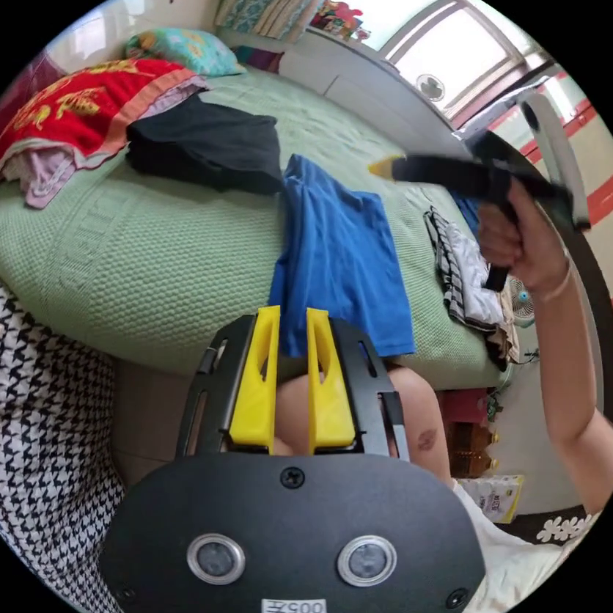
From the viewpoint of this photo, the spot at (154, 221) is 0.25 metres away.
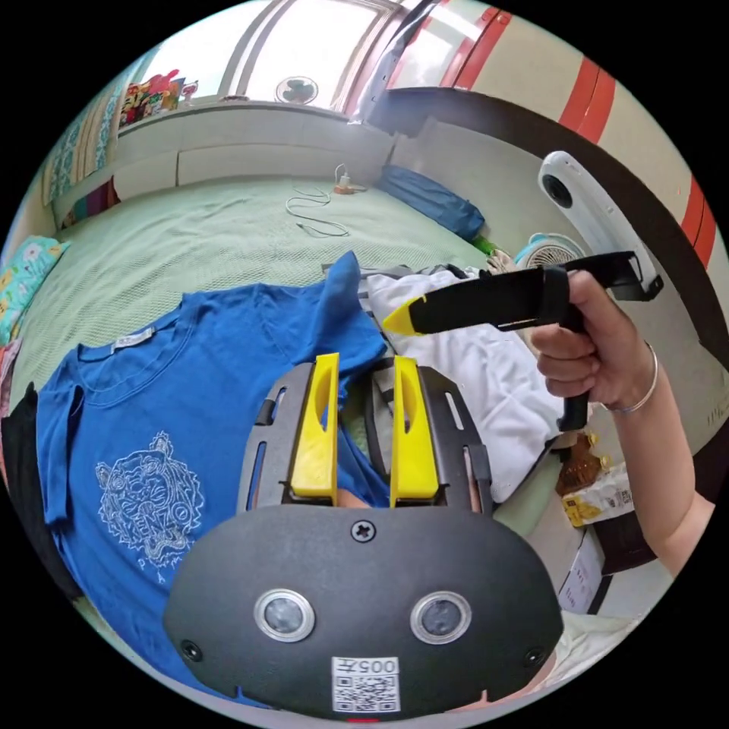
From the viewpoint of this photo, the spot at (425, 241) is 0.80 metres away.
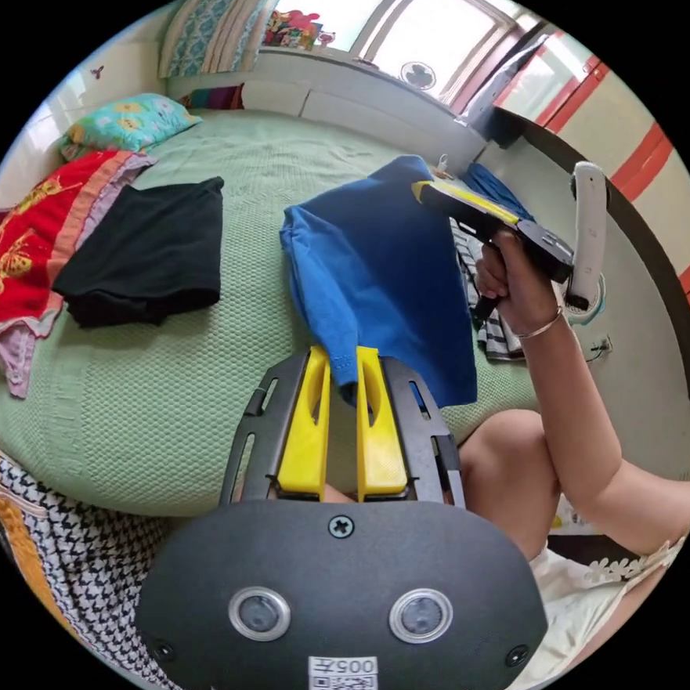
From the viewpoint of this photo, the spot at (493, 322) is 0.50 metres away.
